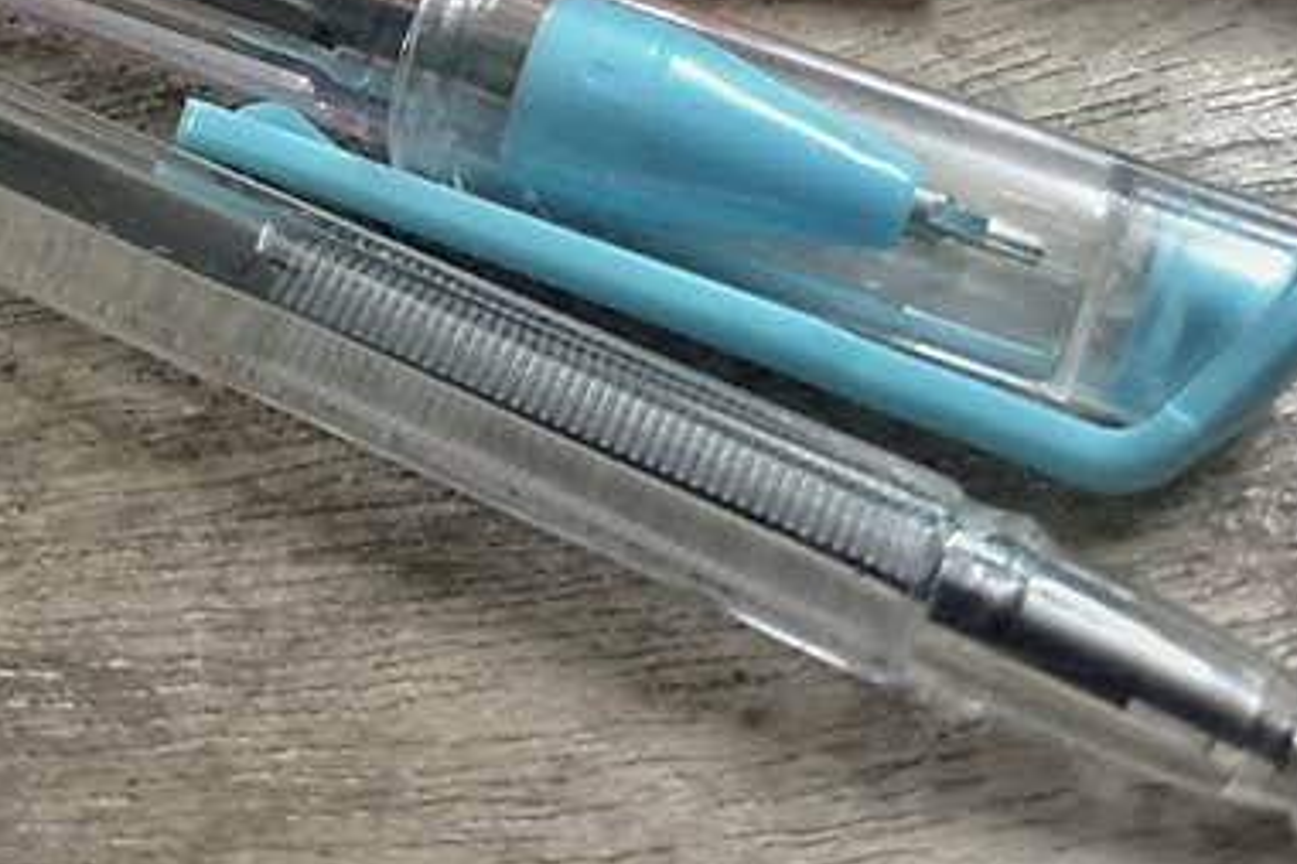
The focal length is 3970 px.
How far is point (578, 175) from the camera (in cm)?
18.8
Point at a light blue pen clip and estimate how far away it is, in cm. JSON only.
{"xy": [865, 312], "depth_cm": 18.7}
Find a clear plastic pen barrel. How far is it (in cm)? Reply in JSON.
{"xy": [192, 268], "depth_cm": 18.8}
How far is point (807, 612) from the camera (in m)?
0.178
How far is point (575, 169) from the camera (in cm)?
18.8
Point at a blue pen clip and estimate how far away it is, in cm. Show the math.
Location: (902, 377)
Edges: (175, 131), (1271, 397)
Span in pixels = sqrt((1271 - 175)^2 + (397 - 131)^2) = 1128 px
Actual span ≈ 5.2 cm
Depth = focal length * actual span / span in pixels = 3970 * 5.2 / 1128 = 18.3 cm
